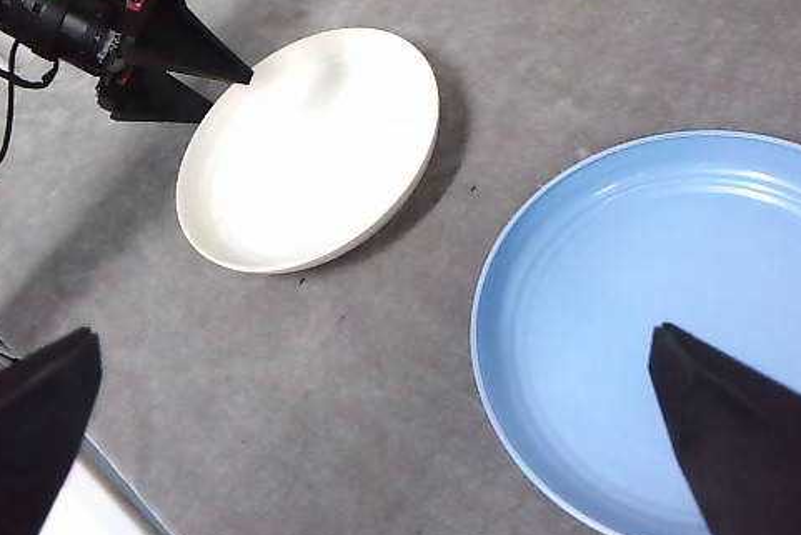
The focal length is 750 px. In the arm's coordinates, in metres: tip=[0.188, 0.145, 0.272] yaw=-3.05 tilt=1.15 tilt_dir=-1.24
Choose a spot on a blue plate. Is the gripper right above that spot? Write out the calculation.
Blue plate: at (748, 239)
Going straight down, the gripper lands: below the picture
Error right in the picture ≈ 0.077 m
Error up in the picture ≈ 0.155 m
Picture right, in the arm's axes = (cos(yaw), sin(yaw)) = (cos(-3.05), sin(-3.05)) = (-0.996, -0.091)
Picture up, in the arm's axes = (-sin(yaw), cos(yaw)) = (0.091, -0.996)
Move = error right × picture right + error up × picture up = 0.077 × (-0.996, -0.091) + 0.155 × (0.091, -0.996) = (-0.063, -0.161) m
Goal = tip + move = (0.188, 0.145) + (-0.063, -0.161) = (0.125, -0.016) m
Distance to move = √((-0.063)² + (-0.161)²) = 0.173 m
Lined up (within 0.02 m)? 0.173 ≥ 0.02, so no
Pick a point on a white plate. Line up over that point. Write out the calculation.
White plate: at (307, 155)
Going straight down, the gripper lands: below the picture
Error right in the picture ≈ -0.167 m
Error up in the picture ≈ 0.293 m
Picture right, in the arm's axes = (cos(yaw), sin(yaw)) = (cos(-3.05), sin(-3.05)) = (-0.996, -0.091)
Picture up, in the arm's axes = (-sin(yaw), cos(yaw)) = (0.091, -0.996)
Move = error right × picture right + error up × picture up = -0.167 × (-0.996, -0.091) + 0.293 × (0.091, -0.996) = (0.193, -0.277) m
Goal = tip + move = (0.188, 0.145) + (0.193, -0.277) = (0.381, -0.132) m
Distance to move = √(0.193² + (-0.277)²) = 0.338 m
Lined up already (within 0.02 m)? 0.338 ≥ 0.02, so no
